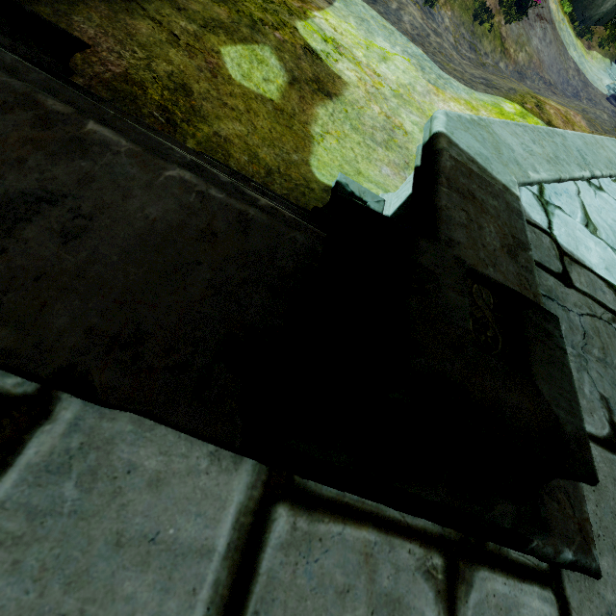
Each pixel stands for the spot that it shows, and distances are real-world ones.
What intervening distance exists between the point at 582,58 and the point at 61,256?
80.8 ft

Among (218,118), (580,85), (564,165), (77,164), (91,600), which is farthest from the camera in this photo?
(580,85)

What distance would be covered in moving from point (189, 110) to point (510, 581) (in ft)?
9.74

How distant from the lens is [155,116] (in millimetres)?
2035

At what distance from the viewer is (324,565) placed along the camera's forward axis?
700mm

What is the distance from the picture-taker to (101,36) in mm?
2055

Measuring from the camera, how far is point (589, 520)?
1.05m

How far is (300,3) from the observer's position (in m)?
4.86

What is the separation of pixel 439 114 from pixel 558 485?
227 cm

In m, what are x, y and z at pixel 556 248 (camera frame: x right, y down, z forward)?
(1.64, -0.39, 2.03)

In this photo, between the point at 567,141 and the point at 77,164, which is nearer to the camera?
the point at 77,164

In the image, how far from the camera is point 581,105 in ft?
39.3

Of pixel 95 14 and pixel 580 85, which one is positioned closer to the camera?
pixel 95 14

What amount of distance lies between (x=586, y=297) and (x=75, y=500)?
8.38 ft

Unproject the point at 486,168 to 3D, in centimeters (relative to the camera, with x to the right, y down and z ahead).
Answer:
(119, -92, 205)

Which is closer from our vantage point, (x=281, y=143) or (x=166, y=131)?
(x=166, y=131)

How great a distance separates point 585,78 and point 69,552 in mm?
23081

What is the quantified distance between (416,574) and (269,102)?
11.2ft

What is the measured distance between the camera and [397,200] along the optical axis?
259 cm

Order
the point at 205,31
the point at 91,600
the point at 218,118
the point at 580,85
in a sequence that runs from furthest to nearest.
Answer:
1. the point at 580,85
2. the point at 205,31
3. the point at 218,118
4. the point at 91,600

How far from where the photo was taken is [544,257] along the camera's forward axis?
189 centimetres

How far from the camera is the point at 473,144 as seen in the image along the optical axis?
214 cm

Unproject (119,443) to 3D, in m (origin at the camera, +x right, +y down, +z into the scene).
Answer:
(-0.39, 0.28, 0.64)
